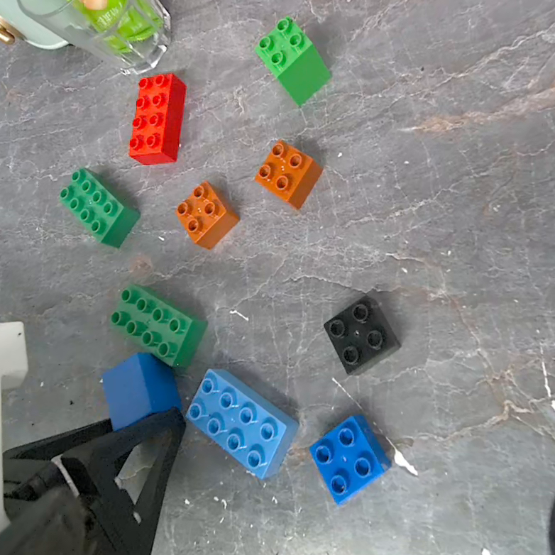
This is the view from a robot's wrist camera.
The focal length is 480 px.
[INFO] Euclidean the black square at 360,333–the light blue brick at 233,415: 0.092 meters.
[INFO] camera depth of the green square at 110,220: 0.364 meters.
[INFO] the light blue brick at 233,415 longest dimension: 0.067 meters.
